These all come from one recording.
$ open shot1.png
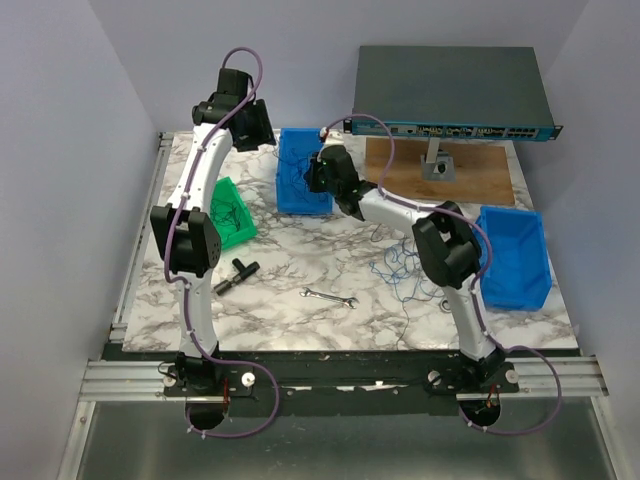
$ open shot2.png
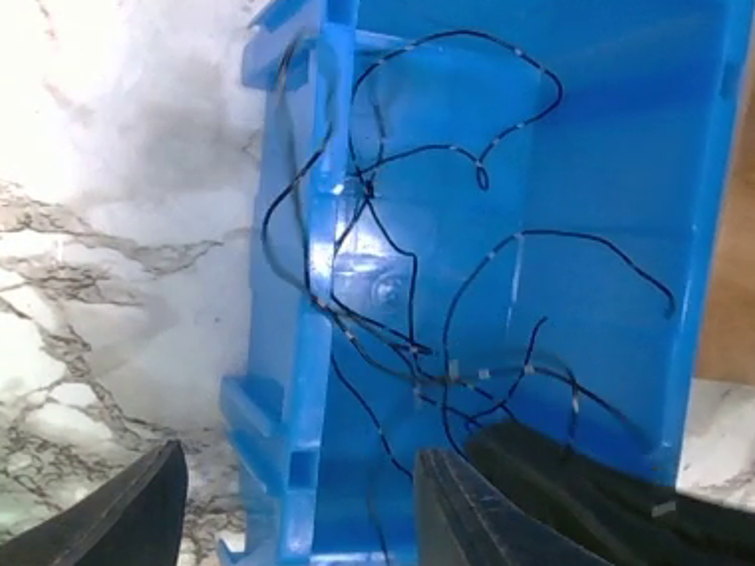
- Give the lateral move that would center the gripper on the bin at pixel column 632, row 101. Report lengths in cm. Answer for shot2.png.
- right by 11.8 cm
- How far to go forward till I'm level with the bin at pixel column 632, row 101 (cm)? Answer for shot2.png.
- 18.4 cm
